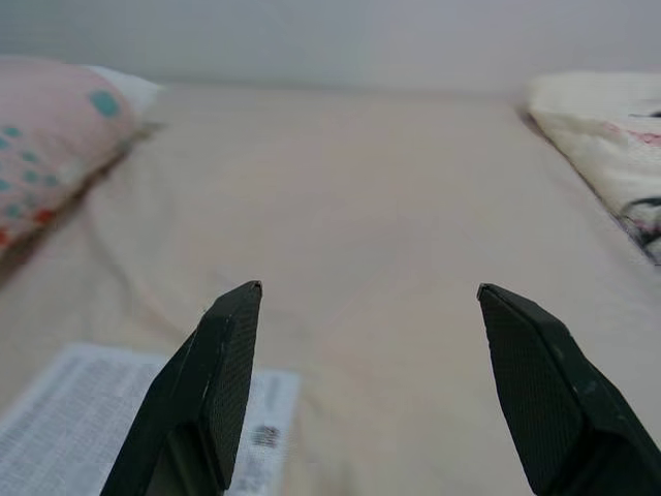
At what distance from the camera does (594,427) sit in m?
0.064

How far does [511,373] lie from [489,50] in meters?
0.878

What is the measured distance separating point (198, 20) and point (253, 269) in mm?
635

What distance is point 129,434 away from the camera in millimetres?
65

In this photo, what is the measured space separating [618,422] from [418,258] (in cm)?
38.1

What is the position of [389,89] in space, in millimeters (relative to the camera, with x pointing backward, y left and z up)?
(-865, -123, 322)

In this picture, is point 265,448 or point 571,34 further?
point 571,34

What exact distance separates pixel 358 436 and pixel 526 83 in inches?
32.09

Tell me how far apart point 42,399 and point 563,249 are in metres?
0.496

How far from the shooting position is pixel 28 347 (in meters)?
0.341

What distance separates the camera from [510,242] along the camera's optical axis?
471mm

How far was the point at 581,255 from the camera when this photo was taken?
0.451 metres

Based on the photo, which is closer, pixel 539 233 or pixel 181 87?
pixel 539 233

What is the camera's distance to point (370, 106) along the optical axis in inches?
31.70

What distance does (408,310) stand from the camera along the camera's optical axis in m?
0.382

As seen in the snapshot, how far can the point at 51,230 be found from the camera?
0.465m

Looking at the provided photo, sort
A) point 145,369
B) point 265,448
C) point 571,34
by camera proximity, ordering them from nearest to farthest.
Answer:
point 265,448
point 145,369
point 571,34

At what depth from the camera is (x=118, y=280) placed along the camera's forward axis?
40.5cm

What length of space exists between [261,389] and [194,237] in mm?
216

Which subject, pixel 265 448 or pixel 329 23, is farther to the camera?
pixel 329 23

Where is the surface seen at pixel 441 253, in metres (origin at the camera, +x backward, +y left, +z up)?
(-0.450, -0.119, -0.008)

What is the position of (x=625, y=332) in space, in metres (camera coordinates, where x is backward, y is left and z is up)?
(-0.364, -0.256, -0.074)

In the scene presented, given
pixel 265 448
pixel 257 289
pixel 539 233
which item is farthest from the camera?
pixel 539 233
